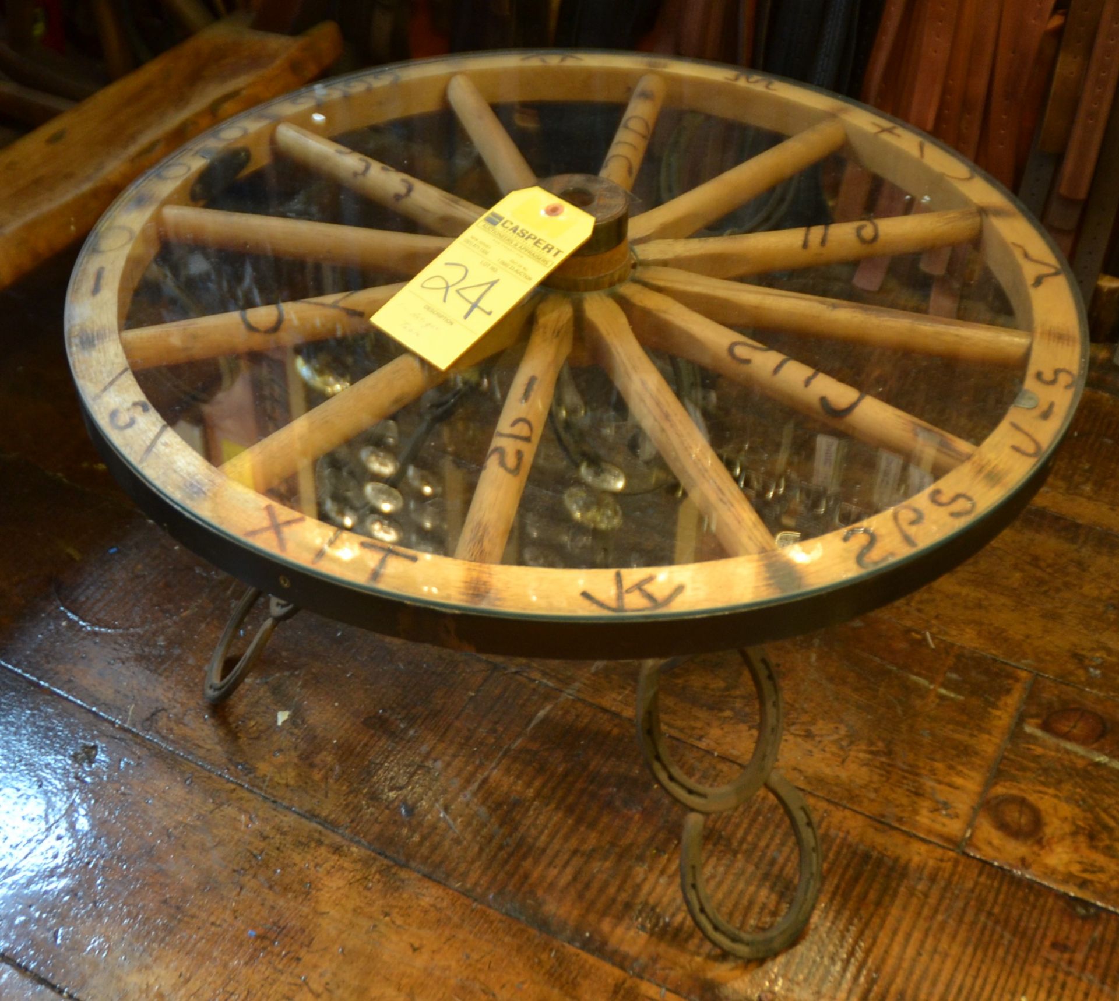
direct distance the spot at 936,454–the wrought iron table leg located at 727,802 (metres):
0.36
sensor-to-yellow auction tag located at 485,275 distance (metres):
1.32
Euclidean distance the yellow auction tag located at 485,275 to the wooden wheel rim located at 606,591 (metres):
0.27
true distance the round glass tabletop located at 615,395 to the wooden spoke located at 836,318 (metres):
0.17
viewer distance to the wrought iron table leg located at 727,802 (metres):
1.47
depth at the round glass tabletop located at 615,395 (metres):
1.35
